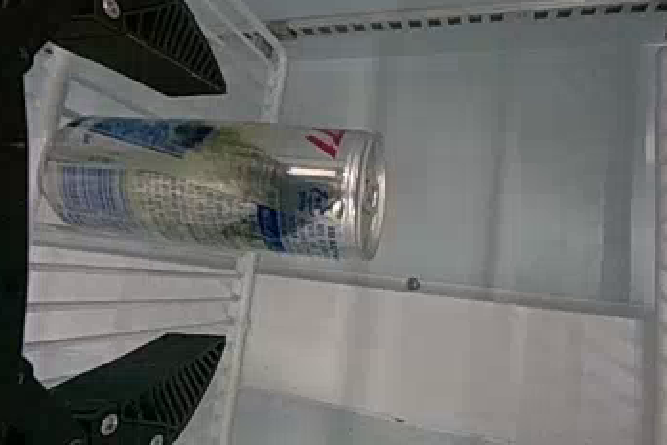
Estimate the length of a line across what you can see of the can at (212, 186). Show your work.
Physical size ≈ 4.7 cm
Edge pixels: (209, 244), (217, 121)
Apparent size = √((217 − 209)² + (244 − 121)²) = 123 px
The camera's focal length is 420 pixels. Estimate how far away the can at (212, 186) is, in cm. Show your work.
Distance = focal length × physical size / apparent size = 420 × 4.7 / 123 = 16.0 cm
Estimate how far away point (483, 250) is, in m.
0.297
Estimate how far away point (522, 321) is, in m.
0.265
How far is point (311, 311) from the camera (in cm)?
30.6
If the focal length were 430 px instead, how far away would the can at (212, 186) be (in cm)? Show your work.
Distance = focal length × physical size / apparent size = 430 × 4.7 / 123 = 16.4 cm
